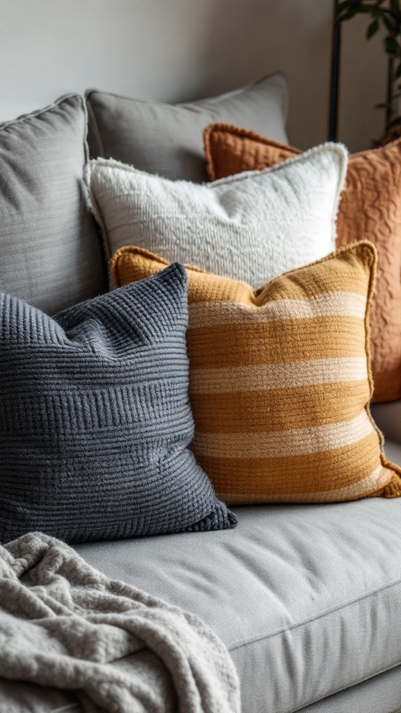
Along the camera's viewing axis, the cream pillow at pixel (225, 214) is 2.37 metres out.
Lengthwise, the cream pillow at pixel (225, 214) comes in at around 0.48 metres.
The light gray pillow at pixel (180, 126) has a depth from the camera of 2.57 metres.
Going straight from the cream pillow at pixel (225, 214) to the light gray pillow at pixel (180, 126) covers 0.30 metres.
